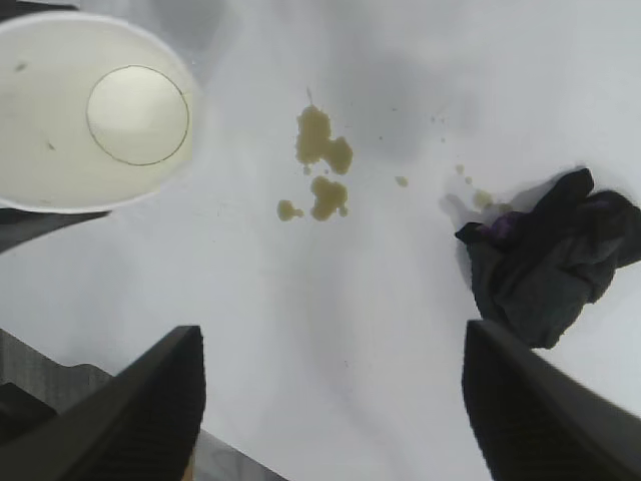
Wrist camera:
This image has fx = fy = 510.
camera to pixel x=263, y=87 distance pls 36.4 cm
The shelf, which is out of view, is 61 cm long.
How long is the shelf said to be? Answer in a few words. 61 cm long
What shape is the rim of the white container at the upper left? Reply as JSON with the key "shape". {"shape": "oval"}
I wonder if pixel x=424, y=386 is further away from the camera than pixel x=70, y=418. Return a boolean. True
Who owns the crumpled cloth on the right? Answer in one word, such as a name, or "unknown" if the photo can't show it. Unknown
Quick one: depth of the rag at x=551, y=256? 25.9 cm
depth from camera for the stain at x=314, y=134 35.3 cm
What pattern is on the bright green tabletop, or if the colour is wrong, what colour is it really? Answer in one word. White
